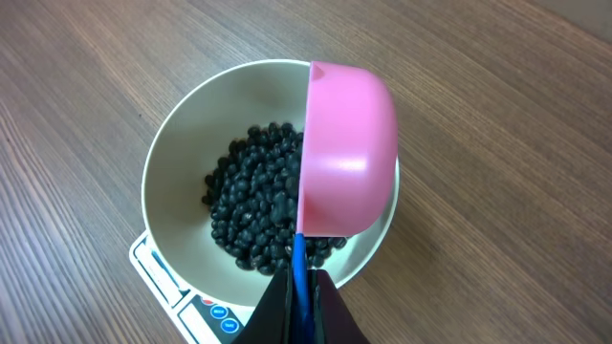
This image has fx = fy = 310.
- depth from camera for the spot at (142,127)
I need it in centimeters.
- 34.3 cm
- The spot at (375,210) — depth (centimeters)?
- 10.2 cm
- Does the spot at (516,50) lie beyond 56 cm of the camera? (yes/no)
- No
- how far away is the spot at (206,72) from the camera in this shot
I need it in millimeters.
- 354 mm
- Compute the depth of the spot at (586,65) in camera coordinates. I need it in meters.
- 0.298 m
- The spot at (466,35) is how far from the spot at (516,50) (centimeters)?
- 5.1 cm
